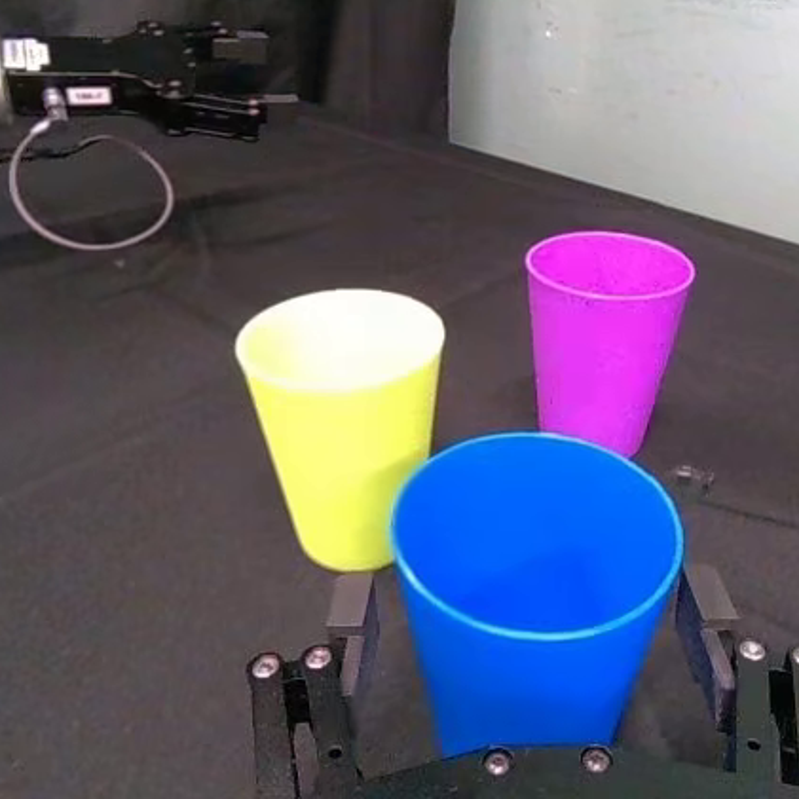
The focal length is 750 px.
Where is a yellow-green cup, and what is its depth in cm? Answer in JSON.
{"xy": [340, 363], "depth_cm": 26.6}
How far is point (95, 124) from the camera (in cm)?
77.4
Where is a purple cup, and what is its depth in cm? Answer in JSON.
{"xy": [596, 380], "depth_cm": 28.1}
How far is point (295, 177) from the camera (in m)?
0.637
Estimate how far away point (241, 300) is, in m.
0.435
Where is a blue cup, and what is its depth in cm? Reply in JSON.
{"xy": [538, 543], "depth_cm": 20.5}
